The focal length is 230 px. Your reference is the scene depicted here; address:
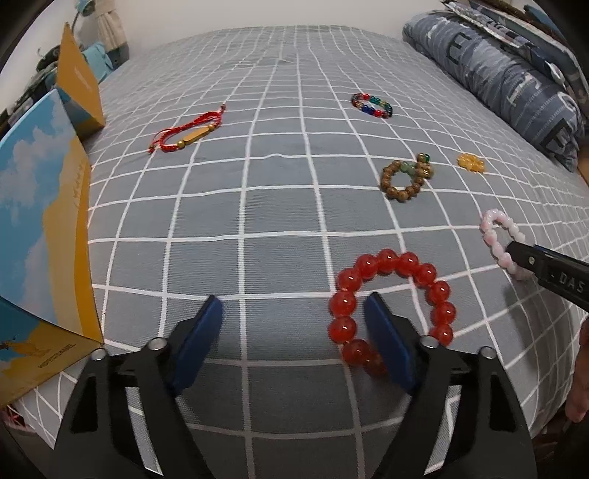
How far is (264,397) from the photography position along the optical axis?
8.6cm

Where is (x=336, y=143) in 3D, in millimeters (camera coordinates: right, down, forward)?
(38, -86, 184)

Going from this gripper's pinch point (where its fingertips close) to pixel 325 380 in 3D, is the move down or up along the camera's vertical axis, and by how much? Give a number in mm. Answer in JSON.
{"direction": "down", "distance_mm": 30}

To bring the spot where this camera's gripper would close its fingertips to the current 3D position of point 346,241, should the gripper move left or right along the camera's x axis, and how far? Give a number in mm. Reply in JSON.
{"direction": "right", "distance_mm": 32}

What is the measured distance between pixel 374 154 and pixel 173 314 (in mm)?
191

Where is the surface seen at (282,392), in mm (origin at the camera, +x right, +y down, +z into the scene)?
(-5, 69, 88)

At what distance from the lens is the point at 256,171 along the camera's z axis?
6.38 inches

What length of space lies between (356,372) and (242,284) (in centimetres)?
7.4

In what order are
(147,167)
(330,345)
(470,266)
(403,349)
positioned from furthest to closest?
(147,167)
(470,266)
(330,345)
(403,349)

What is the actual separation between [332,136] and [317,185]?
7.1 centimetres

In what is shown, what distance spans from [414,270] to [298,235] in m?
0.072

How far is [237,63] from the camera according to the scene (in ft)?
1.387

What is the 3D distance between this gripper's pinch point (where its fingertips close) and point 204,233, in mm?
68

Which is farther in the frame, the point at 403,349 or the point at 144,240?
the point at 144,240

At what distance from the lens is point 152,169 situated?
168 mm

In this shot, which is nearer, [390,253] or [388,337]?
[388,337]

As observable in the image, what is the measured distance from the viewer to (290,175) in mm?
159

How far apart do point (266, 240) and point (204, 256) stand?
39 mm

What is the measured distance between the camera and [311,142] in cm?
18.4

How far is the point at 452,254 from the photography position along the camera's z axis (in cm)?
12.7

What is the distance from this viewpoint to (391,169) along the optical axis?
16.0cm

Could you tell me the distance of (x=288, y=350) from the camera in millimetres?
100

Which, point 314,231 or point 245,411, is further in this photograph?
point 314,231

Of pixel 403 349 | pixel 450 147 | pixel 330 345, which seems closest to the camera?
pixel 403 349

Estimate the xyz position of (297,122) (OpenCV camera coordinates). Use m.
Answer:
(0.005, -0.121, 0.207)

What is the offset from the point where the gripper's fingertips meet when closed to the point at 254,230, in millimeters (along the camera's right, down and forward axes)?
(-23, -42, 5)

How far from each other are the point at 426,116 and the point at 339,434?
0.370m
